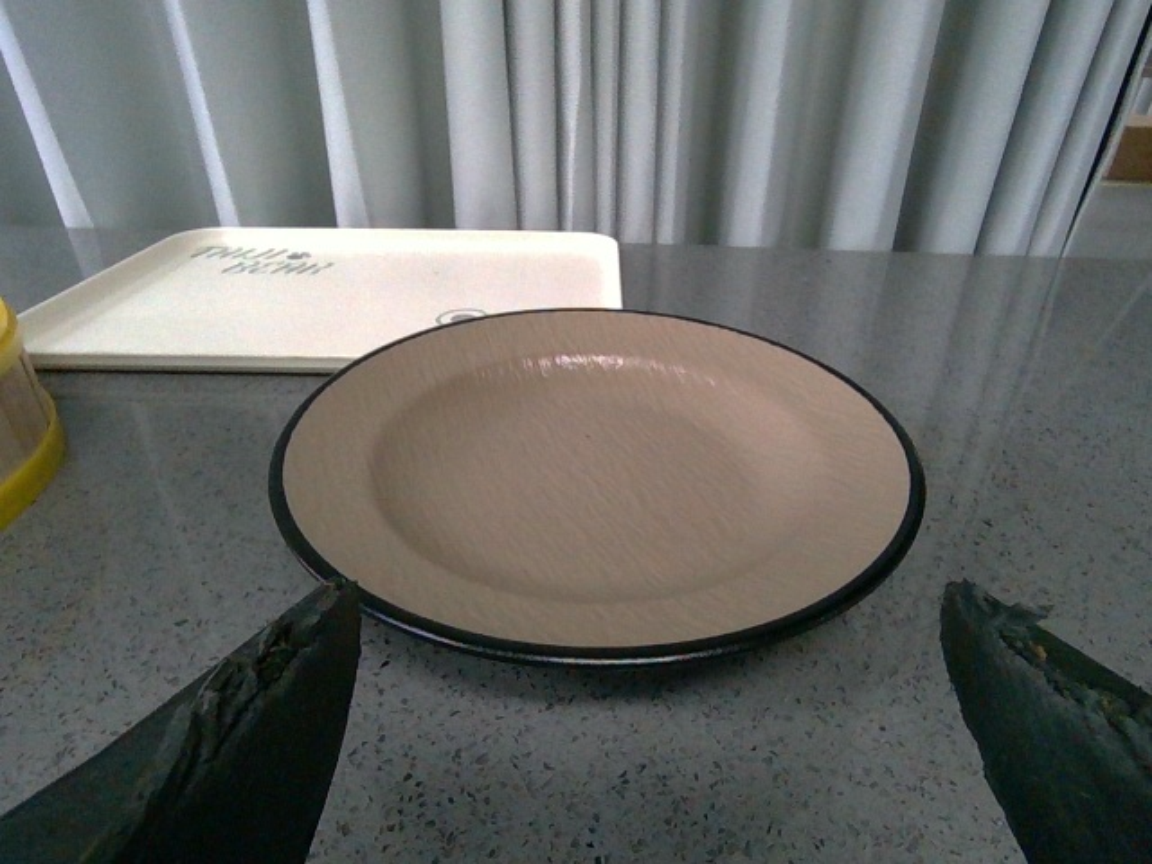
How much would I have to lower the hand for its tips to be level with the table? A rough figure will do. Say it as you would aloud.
eleven centimetres

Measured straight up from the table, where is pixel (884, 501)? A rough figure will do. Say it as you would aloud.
five centimetres

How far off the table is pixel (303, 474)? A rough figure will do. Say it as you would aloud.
five centimetres

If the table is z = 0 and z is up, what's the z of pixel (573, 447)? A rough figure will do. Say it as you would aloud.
two centimetres

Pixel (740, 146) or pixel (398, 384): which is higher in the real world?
pixel (740, 146)

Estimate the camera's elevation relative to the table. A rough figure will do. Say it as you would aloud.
eighteen centimetres

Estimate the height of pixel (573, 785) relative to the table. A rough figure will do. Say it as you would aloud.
zero centimetres

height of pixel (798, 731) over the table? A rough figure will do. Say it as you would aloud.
zero centimetres

